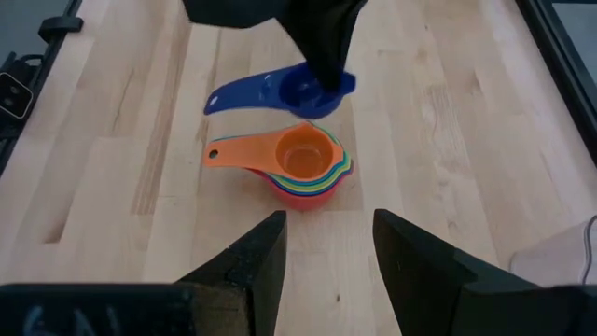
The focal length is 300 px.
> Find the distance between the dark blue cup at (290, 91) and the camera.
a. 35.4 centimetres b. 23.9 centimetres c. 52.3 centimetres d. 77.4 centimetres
b.
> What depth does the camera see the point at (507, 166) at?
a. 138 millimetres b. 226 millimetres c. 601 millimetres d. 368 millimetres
d.
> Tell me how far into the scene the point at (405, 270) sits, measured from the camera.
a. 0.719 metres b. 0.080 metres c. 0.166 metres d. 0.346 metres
b.
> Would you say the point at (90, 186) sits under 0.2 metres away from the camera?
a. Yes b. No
b.
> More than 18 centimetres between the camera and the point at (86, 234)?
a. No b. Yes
b.
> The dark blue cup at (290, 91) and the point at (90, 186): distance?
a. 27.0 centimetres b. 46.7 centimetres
a.
